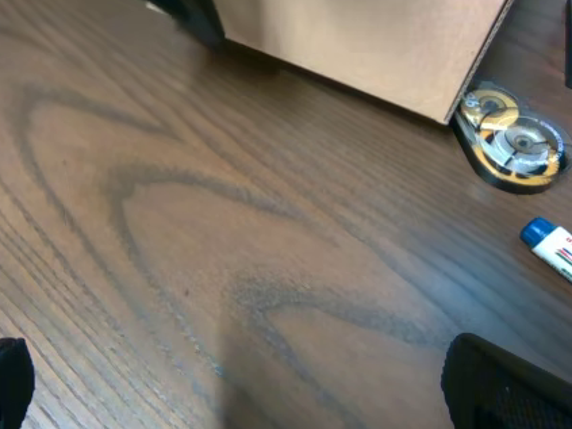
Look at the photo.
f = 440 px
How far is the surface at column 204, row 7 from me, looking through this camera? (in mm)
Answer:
187mm.
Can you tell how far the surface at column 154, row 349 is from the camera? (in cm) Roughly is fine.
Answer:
18cm.
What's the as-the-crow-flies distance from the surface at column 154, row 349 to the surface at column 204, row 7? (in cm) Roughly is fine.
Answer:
15cm.
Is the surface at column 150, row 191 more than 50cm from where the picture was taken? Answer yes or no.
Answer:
No.
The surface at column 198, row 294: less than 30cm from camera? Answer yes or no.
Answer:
Yes.
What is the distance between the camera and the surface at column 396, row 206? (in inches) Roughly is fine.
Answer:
9in.
